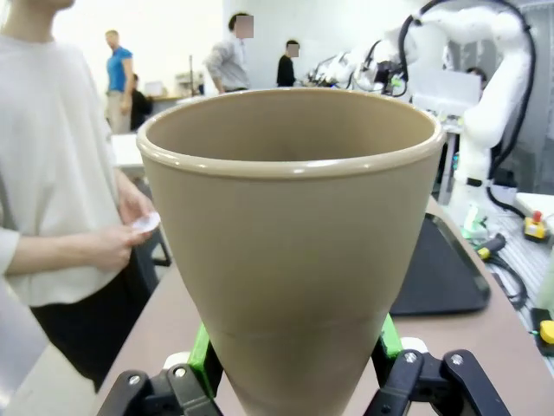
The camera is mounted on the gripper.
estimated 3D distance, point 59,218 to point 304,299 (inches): 22.1
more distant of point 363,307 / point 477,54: point 477,54
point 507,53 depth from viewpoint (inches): 26.4
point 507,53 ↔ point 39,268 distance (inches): 49.8
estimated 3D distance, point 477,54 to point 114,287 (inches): 209.7
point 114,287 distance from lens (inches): 23.7
